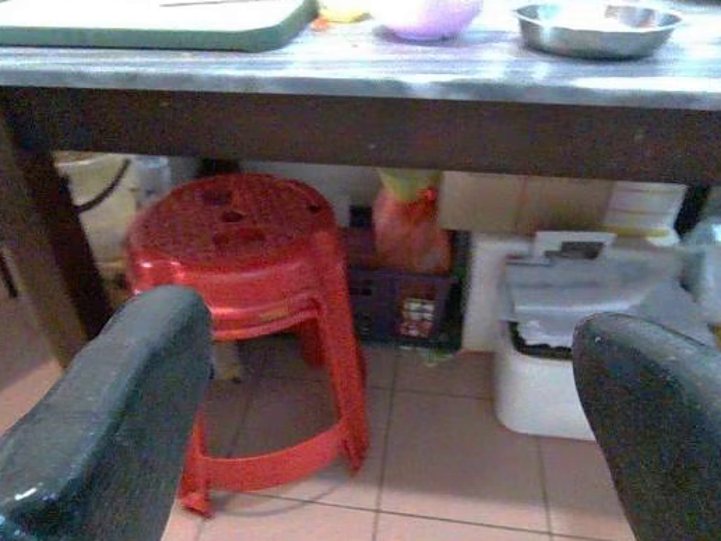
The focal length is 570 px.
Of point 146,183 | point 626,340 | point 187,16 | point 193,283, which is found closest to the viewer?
point 626,340

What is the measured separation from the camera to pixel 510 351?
3.105 ft

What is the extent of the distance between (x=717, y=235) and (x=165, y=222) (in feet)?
3.21

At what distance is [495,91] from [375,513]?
0.72 m

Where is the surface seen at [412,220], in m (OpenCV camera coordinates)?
(0.103, -0.099, 1.124)

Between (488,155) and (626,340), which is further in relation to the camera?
(488,155)

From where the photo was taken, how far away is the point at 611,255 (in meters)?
1.04

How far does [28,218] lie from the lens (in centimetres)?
66.3

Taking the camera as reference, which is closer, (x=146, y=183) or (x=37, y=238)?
(x=37, y=238)

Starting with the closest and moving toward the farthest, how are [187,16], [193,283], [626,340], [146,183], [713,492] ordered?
1. [713,492]
2. [626,340]
3. [187,16]
4. [193,283]
5. [146,183]

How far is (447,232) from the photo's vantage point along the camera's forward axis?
114.3 cm

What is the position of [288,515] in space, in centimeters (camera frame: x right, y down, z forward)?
(-11.9, 40.6, 92.4)

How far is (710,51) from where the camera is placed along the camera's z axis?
21.54 inches

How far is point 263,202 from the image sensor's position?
84.7 cm

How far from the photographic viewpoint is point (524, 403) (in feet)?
3.30

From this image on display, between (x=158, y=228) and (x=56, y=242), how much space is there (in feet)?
0.44

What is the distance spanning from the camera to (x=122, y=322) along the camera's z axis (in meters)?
0.08

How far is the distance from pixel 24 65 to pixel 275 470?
0.64 m

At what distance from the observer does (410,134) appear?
1.720 feet

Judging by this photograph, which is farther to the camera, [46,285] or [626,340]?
[46,285]

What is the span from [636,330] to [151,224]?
0.79 meters

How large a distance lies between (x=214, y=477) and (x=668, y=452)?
0.89 m

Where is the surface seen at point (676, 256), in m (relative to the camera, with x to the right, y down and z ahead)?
(0.577, -0.025, 1.033)
